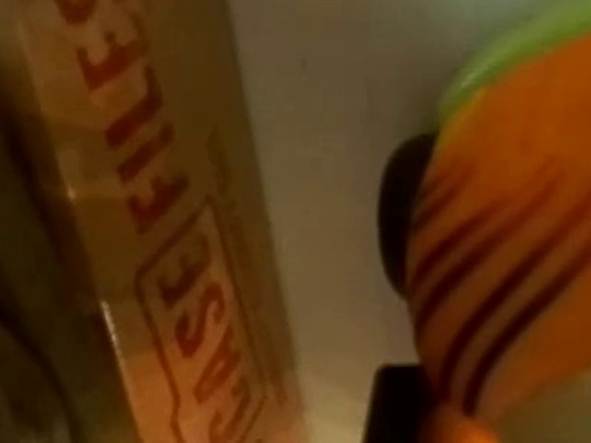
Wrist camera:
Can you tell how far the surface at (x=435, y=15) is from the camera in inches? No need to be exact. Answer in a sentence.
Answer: The estimated depth of the surface at (x=435, y=15) from the camera is 7 in.
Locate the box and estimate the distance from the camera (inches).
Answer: (x=120, y=132), 6 in
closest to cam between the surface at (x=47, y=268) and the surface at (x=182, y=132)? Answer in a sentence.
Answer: Measured from the camera, the closer of the surface at (x=47, y=268) and the surface at (x=182, y=132) is the surface at (x=47, y=268).
